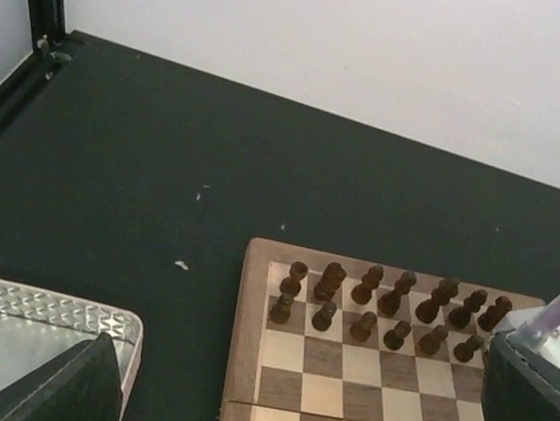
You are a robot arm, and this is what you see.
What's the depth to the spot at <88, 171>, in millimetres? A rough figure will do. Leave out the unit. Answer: 486
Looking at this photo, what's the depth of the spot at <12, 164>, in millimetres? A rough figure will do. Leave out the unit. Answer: 472
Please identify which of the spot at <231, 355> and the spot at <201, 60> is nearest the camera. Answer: spot at <231, 355>
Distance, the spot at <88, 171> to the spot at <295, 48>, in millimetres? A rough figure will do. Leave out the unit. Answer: 278
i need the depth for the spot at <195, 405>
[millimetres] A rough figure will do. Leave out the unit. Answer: 374
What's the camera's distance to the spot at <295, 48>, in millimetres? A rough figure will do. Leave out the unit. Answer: 608
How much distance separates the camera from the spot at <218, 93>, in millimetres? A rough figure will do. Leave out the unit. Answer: 610
